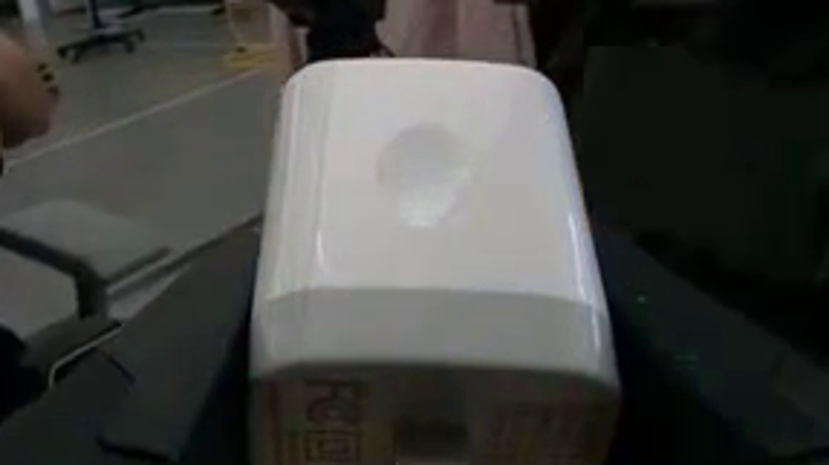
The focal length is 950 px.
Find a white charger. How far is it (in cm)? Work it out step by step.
Position in the image: (431, 333)
Opposite edges: (252, 340), (610, 340)
Size in pixels = 610 - 252 = 358 px
Actual size: about 3.1 cm
Distance from the camera = focal length * actual size / size in pixels = 950 * 3.1 / 358 = 8.2 cm
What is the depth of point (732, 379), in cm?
7.0
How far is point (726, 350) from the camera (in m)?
0.07
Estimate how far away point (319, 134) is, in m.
0.10
